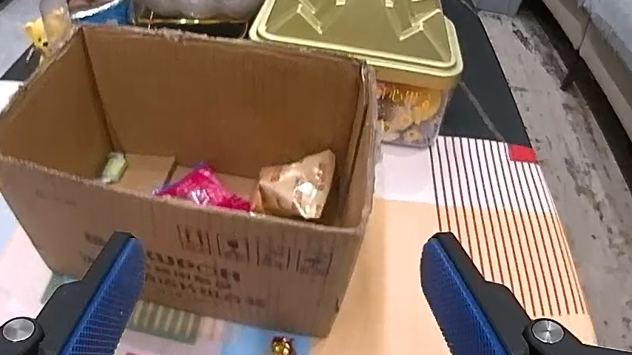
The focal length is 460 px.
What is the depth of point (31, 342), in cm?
6.9
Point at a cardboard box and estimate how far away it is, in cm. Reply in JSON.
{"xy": [166, 98], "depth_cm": 37.2}
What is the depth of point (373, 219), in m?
0.40
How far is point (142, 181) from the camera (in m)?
0.40
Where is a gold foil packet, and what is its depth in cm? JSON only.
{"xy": [294, 188], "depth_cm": 34.2}
